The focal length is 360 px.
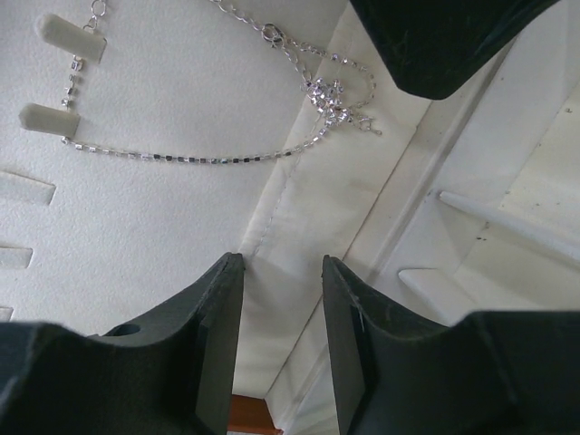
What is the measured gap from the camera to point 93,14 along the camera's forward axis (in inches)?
3.79

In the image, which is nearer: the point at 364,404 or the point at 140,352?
the point at 140,352

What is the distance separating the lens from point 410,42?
7.1cm

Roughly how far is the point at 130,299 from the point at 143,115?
0.07m

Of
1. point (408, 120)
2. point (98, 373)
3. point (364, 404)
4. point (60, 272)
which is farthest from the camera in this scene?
point (408, 120)

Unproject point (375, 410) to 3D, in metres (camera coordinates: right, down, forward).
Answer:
(0.016, 0.037, 0.068)

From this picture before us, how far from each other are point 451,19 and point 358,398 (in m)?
0.08

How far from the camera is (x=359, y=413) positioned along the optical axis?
77 millimetres

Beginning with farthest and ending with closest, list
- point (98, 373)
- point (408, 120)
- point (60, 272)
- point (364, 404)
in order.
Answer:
point (408, 120), point (60, 272), point (364, 404), point (98, 373)

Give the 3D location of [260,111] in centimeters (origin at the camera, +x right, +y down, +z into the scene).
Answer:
(-1.1, -3.7, 12.4)

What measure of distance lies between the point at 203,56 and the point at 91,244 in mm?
73

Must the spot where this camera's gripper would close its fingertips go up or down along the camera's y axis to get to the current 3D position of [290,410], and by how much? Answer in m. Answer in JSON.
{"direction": "down", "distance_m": 0.072}

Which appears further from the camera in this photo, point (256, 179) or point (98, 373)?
point (256, 179)

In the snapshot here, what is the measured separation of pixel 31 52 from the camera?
9.6 cm

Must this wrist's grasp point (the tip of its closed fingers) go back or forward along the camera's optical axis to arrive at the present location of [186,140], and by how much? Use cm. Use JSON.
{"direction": "back", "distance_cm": 3.0}

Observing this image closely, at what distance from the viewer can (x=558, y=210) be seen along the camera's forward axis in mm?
156

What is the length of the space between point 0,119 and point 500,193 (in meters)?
0.19

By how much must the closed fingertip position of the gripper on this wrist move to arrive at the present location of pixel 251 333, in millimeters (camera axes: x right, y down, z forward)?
(-15, 34, 13)

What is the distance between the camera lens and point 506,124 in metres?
0.15

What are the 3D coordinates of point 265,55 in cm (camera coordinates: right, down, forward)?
(-0.8, -5.3, 11.6)

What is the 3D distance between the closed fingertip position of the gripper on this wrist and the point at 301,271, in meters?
0.01

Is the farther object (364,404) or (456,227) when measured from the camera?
(456,227)

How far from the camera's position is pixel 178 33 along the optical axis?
0.343 feet

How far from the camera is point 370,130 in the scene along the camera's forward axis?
0.452 ft

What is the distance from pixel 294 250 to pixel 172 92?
0.252 ft

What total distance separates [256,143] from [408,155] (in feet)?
0.21

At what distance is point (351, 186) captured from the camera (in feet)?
0.48
